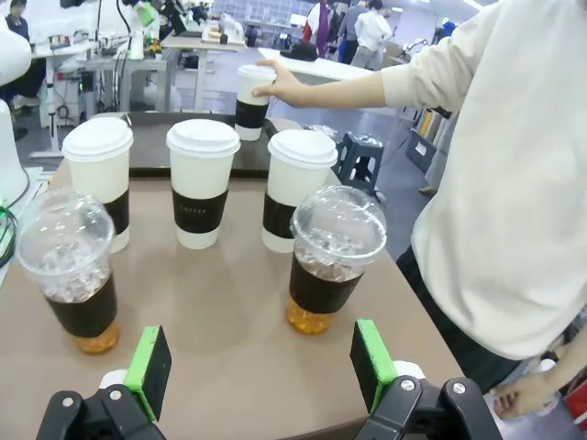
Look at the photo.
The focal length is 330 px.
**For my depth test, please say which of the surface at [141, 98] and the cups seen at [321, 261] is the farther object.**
surface at [141, 98]

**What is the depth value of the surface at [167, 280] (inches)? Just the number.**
15.8

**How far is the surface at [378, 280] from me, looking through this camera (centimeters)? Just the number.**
48.6

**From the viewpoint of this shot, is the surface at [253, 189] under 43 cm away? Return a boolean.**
false

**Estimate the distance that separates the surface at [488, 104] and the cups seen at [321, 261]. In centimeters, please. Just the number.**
35.4

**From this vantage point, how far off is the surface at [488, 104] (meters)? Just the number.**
0.406

